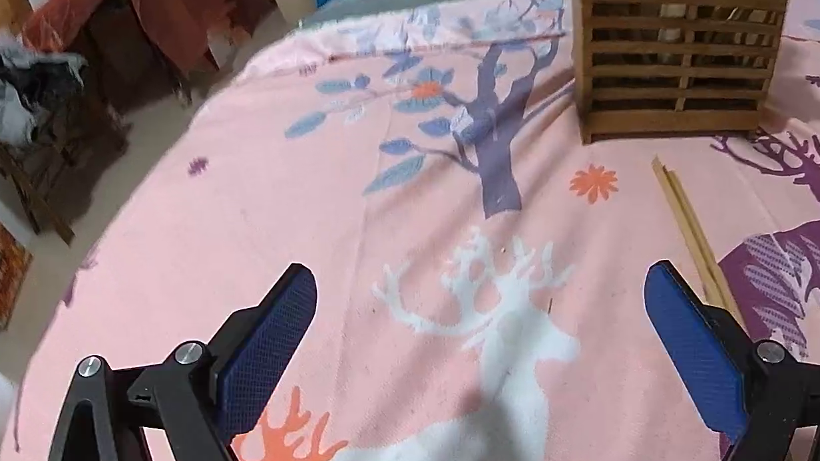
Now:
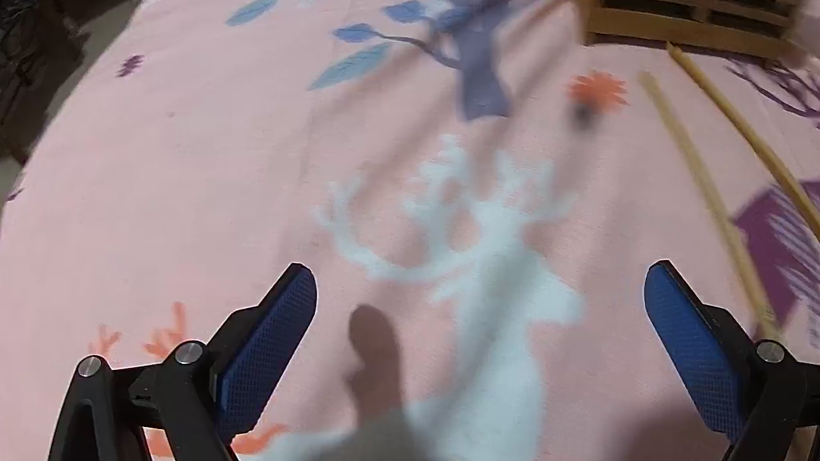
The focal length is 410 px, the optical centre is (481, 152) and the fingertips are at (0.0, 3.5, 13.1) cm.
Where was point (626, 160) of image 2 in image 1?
[615, 236]
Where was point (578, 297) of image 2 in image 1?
[574, 341]
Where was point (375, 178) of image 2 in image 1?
[418, 261]
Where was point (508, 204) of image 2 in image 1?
[520, 276]
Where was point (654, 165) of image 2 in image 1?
[639, 238]
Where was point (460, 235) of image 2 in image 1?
[484, 300]
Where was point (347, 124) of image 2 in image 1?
[395, 221]
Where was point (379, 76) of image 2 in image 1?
[418, 183]
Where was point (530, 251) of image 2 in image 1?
[537, 310]
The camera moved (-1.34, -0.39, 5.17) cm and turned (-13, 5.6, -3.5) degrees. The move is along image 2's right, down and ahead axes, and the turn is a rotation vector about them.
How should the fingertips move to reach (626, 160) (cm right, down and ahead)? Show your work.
Same point in image 1: (615, 236)
Lens distortion: small
Without the rotation = (615, 236) rotated by (13, -5.6, 3.5) degrees = (567, 147)
Disparity in x = 567 − 626 = -59 px
Pixels from centre = 567 − 481 = 86 px
Depth = (focal length × move right − pixels from centre × move ahead) / disparity = (410 × (-1.34) − 86 × 5.17) / (-59) = (-549.4 − 444.62) / (-59) = -994.02 / (-59) = 16.8 cm
Right of the camera ≈ 6.2 cm
Down from the camera ≈ 0.4 cm
Offset = (right, down, depth) − fingertips = (6.2, 0.4, 16.8) − (0.0, 3.5, 13.1) = (6.2, -3.1, 3.7) cm
Between the fingers? no
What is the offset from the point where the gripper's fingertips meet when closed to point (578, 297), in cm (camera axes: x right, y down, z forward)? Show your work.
Same point in image 1: (574, 341)
Lens distortion: too large to triangulate
Depth by eye ≈ 13.7 cm
Right of the camera ≈ 3.4 cm
Down from the camera ≈ 5.2 cm
Offset = (right, down, depth) − fingertips = (3.4, 5.2, 13.7) − (0.0, 3.5, 13.1) = (3.4, 1.7, 0.6) cm
Between the fingers? maybe
